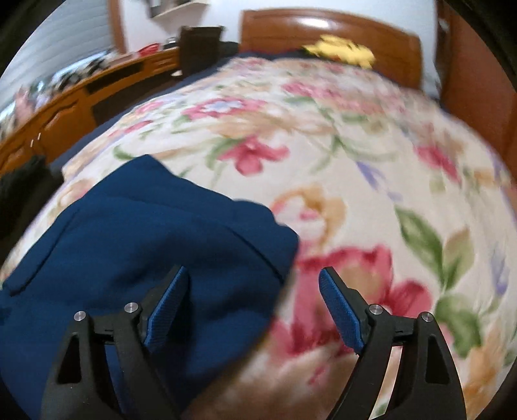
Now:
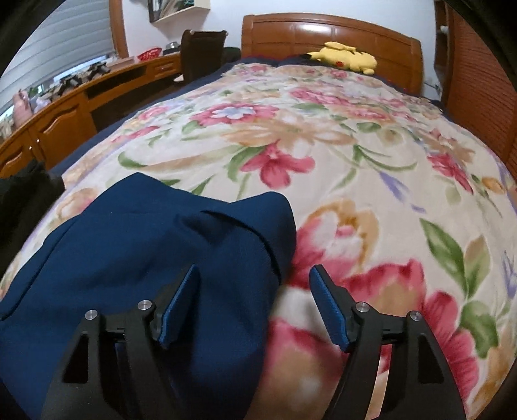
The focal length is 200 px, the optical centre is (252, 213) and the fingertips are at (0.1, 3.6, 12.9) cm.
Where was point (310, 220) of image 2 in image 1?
[276, 204]
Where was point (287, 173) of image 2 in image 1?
[261, 162]
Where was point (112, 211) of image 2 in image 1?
[112, 198]
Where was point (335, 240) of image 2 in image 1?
[298, 222]
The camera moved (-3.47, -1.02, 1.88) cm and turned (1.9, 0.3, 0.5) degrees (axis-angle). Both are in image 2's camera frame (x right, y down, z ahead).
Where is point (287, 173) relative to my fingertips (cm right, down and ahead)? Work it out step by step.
Same point in image 1: (261, 162)
Lens distortion: small
With the camera's turn undone = (261, 162) rotated by (-1.9, -0.3, -0.5) degrees = (259, 169)
Parallax in x = 259 - 287 = -28 px
Pixels from centre = 259 - 252 = 7 px
Depth = (focal length * move right - pixels from centre * move ahead) / parallax = (200 * (-3.47) - 7 * 1.88) / (-28) = (-694 - 13.16) / (-28) = -707.16 / (-28) = 25.3 cm
Right of the camera ≈ 4.5 cm
Down from the camera ≈ -5.3 cm
Offset = (right, down, depth) - fingertips = (4.5, -5.3, 25.3) - (0.1, 3.6, 12.9) = (4.4, -8.9, 12.4) cm
Between the fingers? no
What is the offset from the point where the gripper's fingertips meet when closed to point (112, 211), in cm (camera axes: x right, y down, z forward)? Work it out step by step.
Same point in image 1: (112, 198)
Lens distortion: too large to triangulate
Estimated depth ≈ 17.3 cm
Right of the camera ≈ -14.7 cm
Down from the camera ≈ -0.3 cm
Offset = (right, down, depth) - fingertips = (-14.7, -0.3, 17.3) - (0.1, 3.6, 12.9) = (-14.8, -3.9, 4.4) cm
Between the fingers? no
